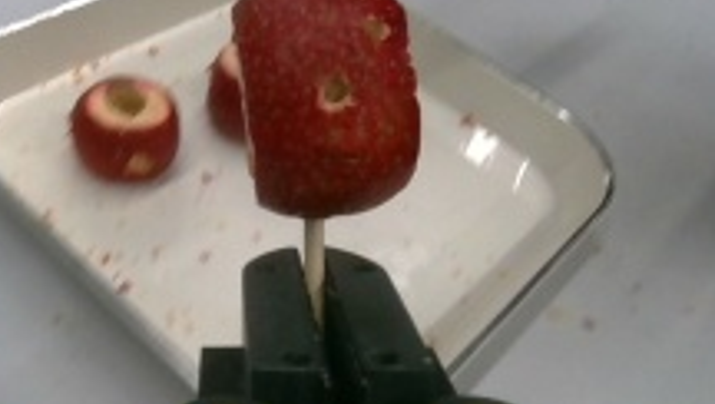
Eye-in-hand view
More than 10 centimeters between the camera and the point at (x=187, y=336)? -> Yes
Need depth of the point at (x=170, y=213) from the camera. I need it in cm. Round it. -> Around 18 centimeters
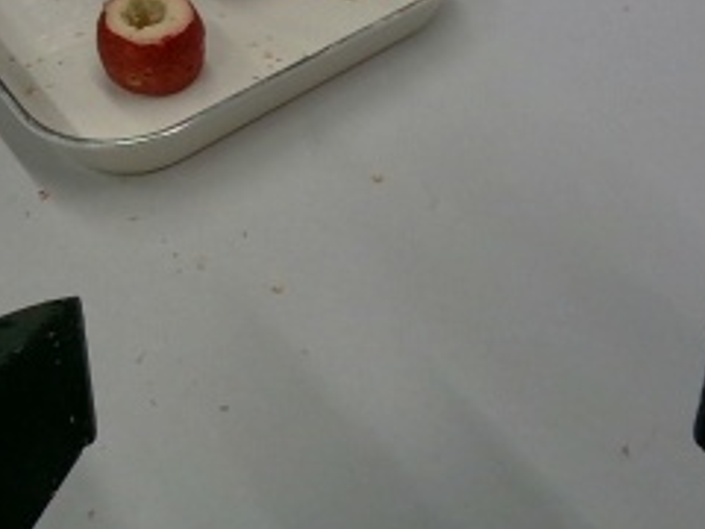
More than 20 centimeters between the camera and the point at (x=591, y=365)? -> No
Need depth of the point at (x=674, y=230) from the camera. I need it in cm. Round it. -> Around 17 centimeters
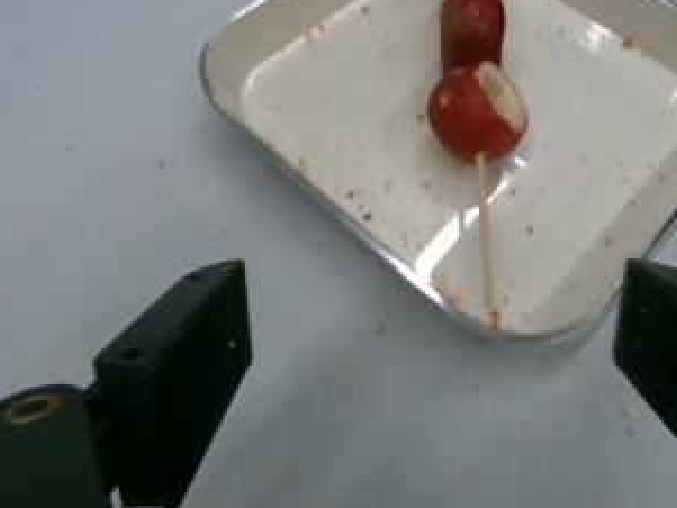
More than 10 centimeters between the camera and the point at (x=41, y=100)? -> Yes
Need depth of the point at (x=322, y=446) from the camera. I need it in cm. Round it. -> Around 13 centimeters
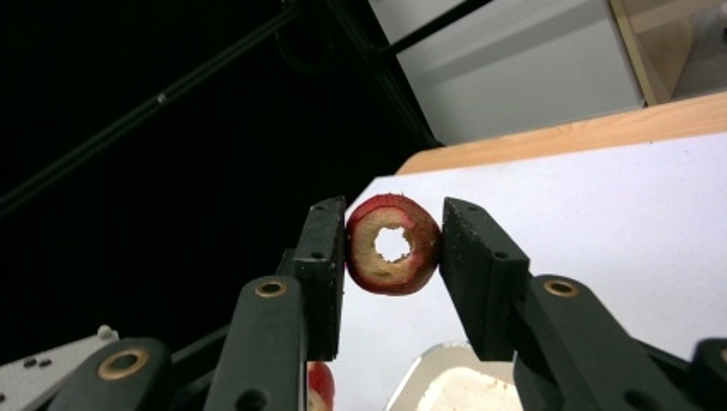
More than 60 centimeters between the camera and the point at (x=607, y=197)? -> No
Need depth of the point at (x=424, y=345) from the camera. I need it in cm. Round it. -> Around 30 centimeters
